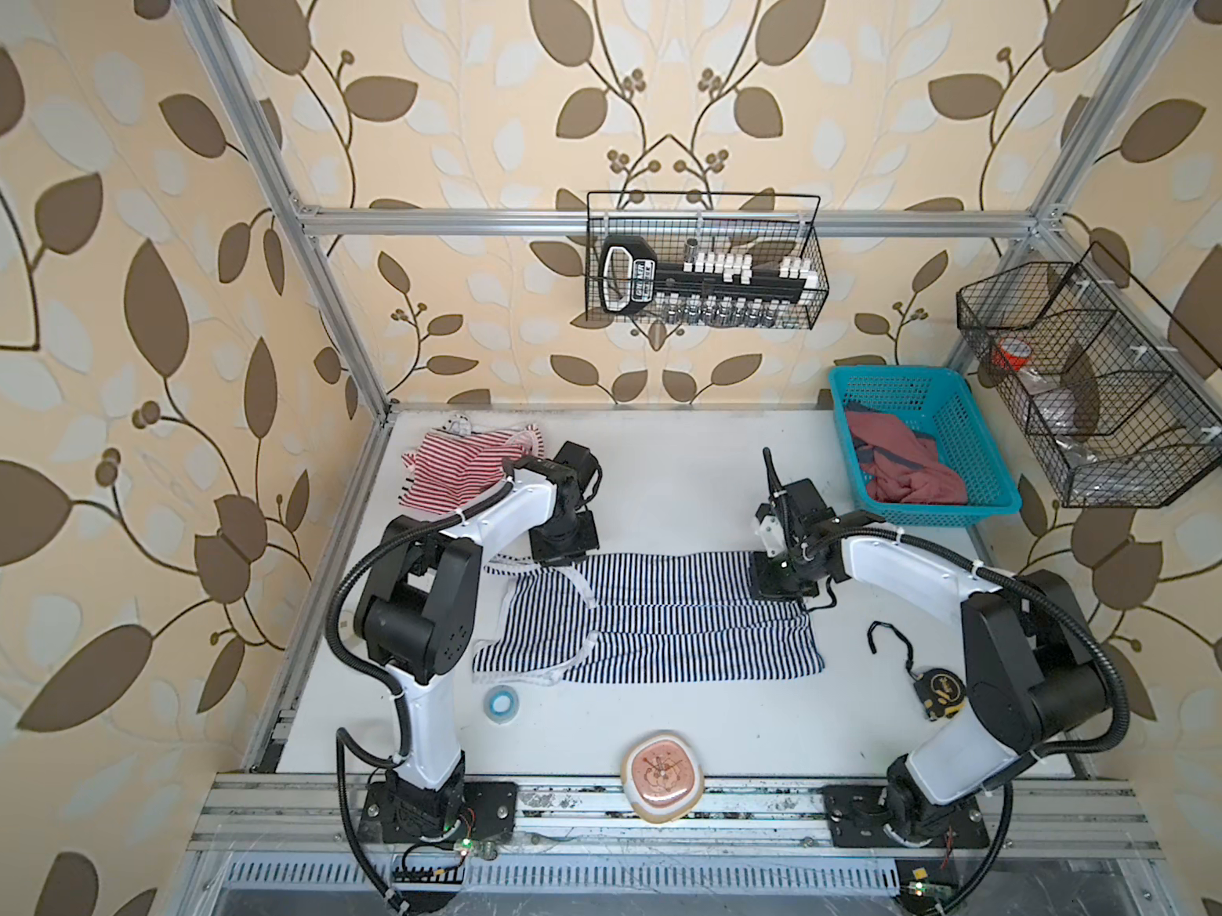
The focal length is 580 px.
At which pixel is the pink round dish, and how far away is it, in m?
(663, 777), 0.760 m
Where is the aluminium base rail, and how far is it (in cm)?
(1097, 818), 76.8 cm
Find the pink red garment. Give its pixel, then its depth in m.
(890, 479), 1.058 m
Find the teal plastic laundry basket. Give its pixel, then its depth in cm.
(920, 436), 116.4 cm
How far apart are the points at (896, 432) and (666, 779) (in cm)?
79.7
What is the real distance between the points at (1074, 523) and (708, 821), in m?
0.705
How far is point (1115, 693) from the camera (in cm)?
42.4
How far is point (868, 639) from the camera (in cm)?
91.1
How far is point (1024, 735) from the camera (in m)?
0.464
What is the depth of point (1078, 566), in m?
0.879
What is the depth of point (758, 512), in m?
0.902
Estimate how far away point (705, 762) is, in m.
0.800
